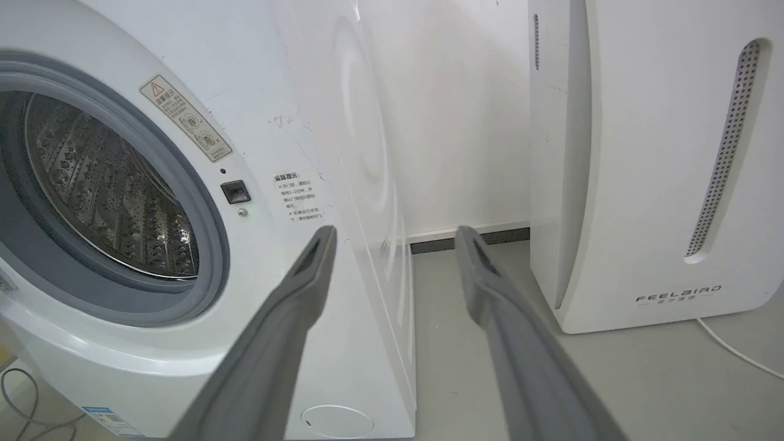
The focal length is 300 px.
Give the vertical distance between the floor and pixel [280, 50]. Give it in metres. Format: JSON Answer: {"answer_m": 0.591}
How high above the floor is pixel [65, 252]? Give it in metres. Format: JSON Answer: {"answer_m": 0.424}
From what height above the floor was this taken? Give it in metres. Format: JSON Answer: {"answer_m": 0.584}
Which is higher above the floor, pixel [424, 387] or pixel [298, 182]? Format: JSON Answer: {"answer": "pixel [298, 182]"}
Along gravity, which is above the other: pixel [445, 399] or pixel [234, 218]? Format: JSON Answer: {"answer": "pixel [234, 218]"}
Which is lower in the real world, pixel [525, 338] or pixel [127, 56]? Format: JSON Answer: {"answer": "pixel [525, 338]"}
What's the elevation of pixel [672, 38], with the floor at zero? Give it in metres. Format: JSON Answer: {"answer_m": 0.523}
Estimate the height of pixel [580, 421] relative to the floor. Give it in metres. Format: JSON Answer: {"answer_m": 0.517}
